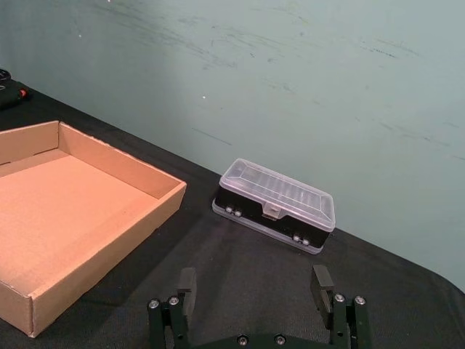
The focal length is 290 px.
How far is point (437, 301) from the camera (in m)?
0.366
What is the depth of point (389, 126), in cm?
60.3
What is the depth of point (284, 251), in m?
0.355
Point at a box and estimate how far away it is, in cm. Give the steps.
Pixel: (277, 205)
Edges: (219, 182), (332, 229)
Size in the image = sqrt((332 - 219)**2 + (229 - 182)**2) = 122 px
Actual size ~ 15.2 cm
Depth = focal length * actual size / size in the image = 290 * 15.2 / 122 = 36.1 cm
